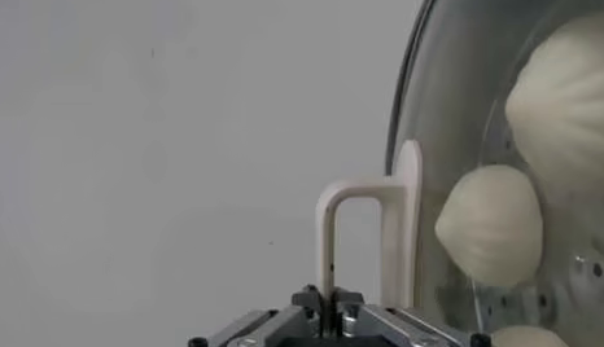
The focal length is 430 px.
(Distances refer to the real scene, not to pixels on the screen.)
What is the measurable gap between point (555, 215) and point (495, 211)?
0.031 meters

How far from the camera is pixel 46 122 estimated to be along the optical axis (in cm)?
51.3

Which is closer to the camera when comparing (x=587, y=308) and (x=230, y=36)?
(x=587, y=308)

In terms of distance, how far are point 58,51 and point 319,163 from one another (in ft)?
1.087

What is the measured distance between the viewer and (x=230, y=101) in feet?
1.651

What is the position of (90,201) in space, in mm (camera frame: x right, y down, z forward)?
(-262, 35, 524)

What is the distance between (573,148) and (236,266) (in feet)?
1.403

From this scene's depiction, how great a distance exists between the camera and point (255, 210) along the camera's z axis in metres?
0.522

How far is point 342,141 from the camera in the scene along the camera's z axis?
0.511 meters

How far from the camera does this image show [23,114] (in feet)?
1.680

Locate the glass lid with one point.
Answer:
[429, 123]

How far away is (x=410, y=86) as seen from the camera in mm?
292

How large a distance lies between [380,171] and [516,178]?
10.47 inches

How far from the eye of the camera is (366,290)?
0.536 meters

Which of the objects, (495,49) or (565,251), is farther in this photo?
(495,49)

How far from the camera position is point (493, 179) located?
25.5cm

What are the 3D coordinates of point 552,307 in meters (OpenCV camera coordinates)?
(0.143, 0.076, 0.236)

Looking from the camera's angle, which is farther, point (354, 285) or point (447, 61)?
point (354, 285)
